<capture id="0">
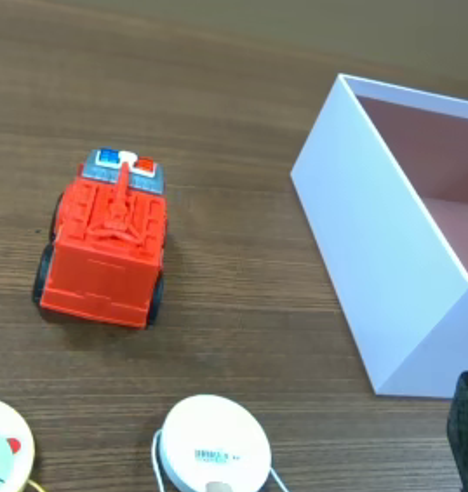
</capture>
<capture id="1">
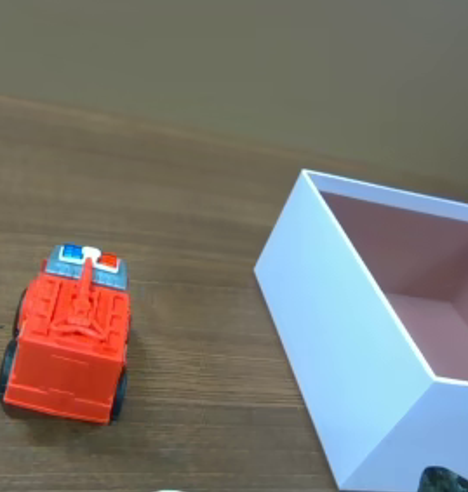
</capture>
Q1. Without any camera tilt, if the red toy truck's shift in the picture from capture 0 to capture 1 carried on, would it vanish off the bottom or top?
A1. bottom

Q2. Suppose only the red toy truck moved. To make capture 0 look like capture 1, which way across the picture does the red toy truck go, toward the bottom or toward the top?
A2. toward the bottom

